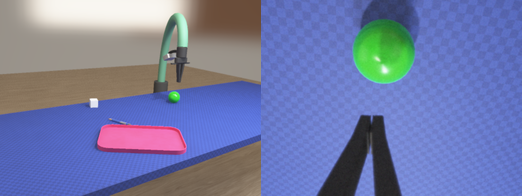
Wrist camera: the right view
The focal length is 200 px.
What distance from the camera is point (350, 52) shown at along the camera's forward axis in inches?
8.24

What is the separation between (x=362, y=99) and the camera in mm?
237

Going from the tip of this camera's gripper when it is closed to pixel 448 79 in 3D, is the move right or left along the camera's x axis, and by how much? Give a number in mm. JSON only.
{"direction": "right", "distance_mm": 76}

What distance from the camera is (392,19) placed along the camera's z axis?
192 mm

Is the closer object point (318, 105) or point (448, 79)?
point (448, 79)

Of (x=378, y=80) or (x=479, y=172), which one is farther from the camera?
(x=479, y=172)

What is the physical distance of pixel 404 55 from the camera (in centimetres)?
15.8

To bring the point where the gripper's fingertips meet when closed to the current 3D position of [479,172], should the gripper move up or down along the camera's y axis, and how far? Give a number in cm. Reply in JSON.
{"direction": "down", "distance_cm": 9.5}

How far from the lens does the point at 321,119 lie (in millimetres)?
254

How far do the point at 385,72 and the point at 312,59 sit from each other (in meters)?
0.100

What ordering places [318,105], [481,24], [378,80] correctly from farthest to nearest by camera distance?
[318,105]
[481,24]
[378,80]

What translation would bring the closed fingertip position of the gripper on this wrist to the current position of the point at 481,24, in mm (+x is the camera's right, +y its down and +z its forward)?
(101, -89, 72)

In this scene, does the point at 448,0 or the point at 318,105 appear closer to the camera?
the point at 448,0

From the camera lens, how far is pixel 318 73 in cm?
22.2

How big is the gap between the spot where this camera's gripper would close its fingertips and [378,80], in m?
0.060

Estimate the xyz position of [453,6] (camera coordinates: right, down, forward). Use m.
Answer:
(0.059, -0.087, 0.185)

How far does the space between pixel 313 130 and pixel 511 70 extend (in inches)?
9.97

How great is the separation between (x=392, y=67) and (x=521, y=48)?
5.66 inches

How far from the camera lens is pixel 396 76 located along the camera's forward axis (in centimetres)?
16.7

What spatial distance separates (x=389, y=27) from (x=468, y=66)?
106 millimetres

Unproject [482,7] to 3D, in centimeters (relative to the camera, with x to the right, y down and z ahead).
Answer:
(8.6, -8.6, 18.5)

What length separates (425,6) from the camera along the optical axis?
0.186 meters

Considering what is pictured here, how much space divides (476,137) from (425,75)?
11.8cm

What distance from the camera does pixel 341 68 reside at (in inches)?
8.61

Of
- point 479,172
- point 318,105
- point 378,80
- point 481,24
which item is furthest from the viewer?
point 479,172

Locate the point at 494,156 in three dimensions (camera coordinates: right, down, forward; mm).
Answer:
(146, 83, 277)

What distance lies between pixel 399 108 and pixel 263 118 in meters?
0.178
